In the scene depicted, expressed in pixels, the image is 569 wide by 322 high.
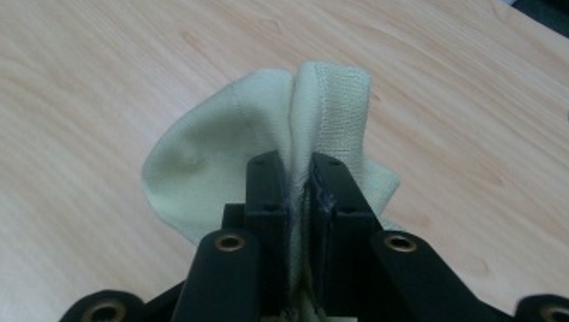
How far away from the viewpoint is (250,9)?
0.991 ft

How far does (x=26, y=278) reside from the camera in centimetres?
17.6

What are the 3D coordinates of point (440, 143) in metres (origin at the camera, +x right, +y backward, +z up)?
(0.108, -0.270, 0.012)

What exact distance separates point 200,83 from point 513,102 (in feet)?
0.789

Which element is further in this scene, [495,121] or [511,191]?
[495,121]

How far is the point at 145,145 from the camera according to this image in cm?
22.5

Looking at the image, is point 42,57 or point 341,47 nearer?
point 42,57

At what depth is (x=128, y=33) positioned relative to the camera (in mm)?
266

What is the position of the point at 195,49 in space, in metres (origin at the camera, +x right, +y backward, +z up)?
(-0.066, -0.271, 0.082)

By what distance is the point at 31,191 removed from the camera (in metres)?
0.197

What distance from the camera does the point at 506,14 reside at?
0.362m

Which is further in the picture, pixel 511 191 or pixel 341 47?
pixel 341 47

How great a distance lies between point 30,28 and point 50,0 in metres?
0.031

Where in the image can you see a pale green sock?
[236, 150]

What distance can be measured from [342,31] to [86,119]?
205 mm

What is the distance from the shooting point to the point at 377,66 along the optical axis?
297 millimetres

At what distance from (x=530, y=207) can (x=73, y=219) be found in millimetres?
284

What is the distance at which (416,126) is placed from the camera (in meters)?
0.273
